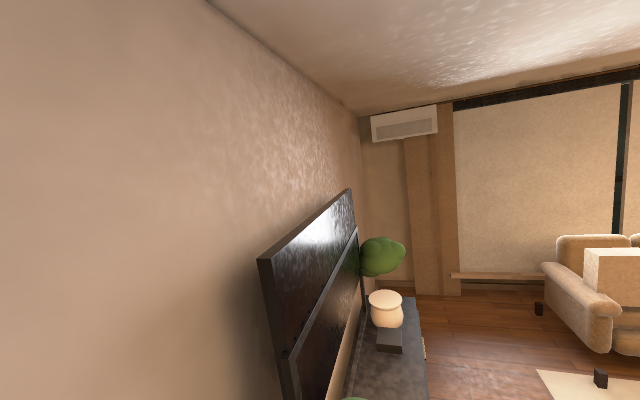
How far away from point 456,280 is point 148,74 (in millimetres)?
4155

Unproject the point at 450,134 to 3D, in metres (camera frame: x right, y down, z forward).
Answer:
(1.746, -0.876, 3.238)

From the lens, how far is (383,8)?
0.969 meters

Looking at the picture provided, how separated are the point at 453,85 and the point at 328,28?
79.99 inches

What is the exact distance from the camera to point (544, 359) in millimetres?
2451

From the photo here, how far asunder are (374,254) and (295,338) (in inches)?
46.53

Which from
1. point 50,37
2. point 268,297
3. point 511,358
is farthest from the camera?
point 511,358

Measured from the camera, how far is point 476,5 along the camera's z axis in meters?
1.043

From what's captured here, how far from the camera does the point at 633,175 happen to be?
2.799m

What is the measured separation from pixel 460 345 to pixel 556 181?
233.9 centimetres

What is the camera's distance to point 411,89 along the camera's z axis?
2429mm

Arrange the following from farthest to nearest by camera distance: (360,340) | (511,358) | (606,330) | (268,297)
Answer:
(511,358), (606,330), (360,340), (268,297)

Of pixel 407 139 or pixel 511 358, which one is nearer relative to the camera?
pixel 511 358

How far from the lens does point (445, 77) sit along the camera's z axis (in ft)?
7.065

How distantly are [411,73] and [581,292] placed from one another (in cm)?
254.7

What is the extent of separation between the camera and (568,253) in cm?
265.9

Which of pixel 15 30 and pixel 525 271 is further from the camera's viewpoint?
pixel 525 271

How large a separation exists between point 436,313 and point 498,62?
3.007 m

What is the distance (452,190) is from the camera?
132.55 inches

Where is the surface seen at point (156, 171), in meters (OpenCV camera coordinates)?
(-0.392, -0.068, 0.580)

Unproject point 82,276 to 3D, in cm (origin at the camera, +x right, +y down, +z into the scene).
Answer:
(-42.4, 13.7, 43.2)

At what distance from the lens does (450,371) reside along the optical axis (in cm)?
246.4

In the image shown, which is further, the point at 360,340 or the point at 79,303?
the point at 360,340
